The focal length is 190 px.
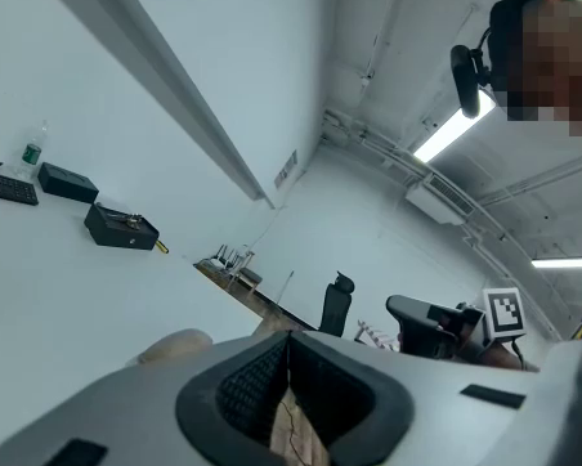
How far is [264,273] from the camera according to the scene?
10.500 ft

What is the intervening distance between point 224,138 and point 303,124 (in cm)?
128.8

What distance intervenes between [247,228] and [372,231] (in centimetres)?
206.9

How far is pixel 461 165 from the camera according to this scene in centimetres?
221.8

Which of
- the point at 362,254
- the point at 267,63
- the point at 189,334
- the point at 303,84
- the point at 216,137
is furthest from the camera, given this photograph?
the point at 362,254

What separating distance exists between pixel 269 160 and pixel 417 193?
2.30 m

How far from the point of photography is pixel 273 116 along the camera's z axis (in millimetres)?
1547

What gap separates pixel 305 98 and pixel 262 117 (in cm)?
77.4

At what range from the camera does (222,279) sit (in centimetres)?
229.2

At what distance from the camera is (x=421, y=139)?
2213 millimetres

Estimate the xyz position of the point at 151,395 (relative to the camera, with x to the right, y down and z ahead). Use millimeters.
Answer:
(-53, 62, 51)

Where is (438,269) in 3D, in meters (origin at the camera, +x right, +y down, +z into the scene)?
(2.658, 0.656, 2.979)

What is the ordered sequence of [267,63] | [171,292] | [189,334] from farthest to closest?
[267,63] → [171,292] → [189,334]

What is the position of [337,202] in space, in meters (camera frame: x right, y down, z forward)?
(0.809, -0.524, 3.264)

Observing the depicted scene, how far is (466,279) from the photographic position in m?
2.90

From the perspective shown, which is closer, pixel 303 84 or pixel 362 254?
pixel 303 84

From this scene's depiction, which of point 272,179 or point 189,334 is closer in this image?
point 189,334

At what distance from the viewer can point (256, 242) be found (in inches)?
129.41

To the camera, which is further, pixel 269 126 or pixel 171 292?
pixel 269 126

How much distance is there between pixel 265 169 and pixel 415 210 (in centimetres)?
274.4

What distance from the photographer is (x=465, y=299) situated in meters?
2.85

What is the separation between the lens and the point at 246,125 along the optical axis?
1315 mm

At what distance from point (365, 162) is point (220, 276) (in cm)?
301.3
